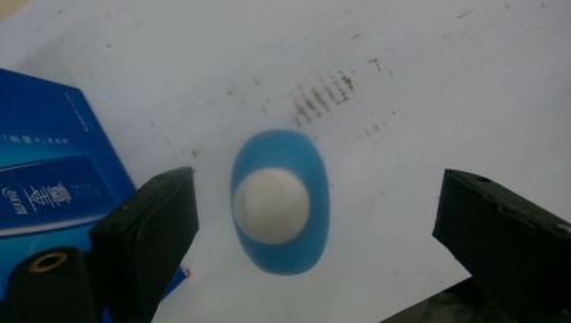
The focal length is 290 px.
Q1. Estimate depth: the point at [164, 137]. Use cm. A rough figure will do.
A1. The camera is 32 cm from the point at [164, 137].

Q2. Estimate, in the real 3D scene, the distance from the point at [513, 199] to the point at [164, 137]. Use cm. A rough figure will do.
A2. Best guess: 32 cm.

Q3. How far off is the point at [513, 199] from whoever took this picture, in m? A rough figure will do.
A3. Roughly 0.07 m.

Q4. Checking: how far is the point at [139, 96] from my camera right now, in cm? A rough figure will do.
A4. Estimated at 32 cm.

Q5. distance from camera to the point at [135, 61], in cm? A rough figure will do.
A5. 32 cm.

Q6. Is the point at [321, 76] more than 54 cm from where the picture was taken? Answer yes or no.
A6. no

